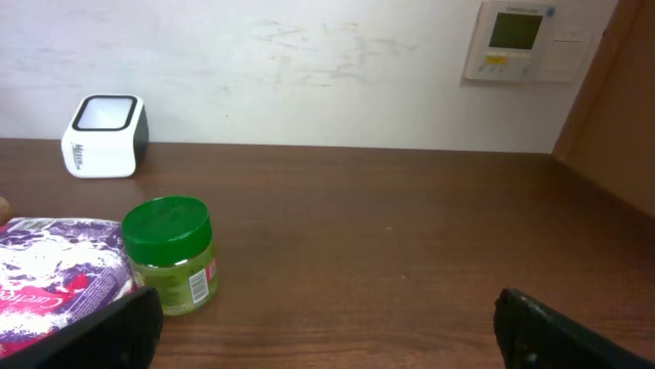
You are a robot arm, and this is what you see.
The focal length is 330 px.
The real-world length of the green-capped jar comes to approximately 100 millimetres.
